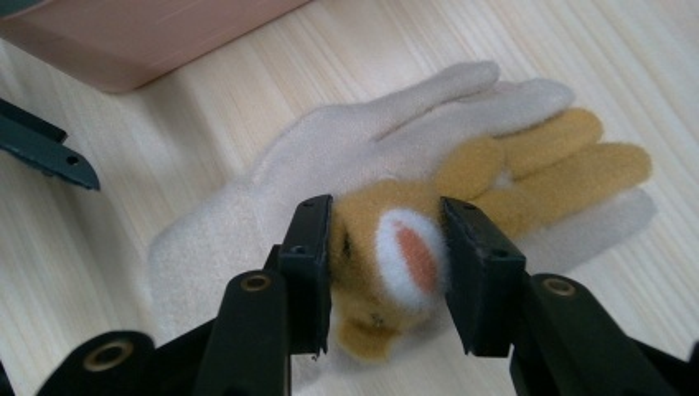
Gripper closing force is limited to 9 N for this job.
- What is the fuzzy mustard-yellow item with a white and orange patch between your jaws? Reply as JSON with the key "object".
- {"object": "plush toy"}
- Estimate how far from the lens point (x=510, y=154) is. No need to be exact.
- ~0.14 m
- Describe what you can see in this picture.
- Black gripper jaws are around a small mustard-yellow plush toy lying on a pale grey glove on a light wood-grain surface, with part of a pinkish container at the top left.
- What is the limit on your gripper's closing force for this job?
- The closing force is limited to 9 N.
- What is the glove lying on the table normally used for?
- Covering and protecting a hand
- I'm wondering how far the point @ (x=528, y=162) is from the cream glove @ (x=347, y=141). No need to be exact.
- ~0.07 m
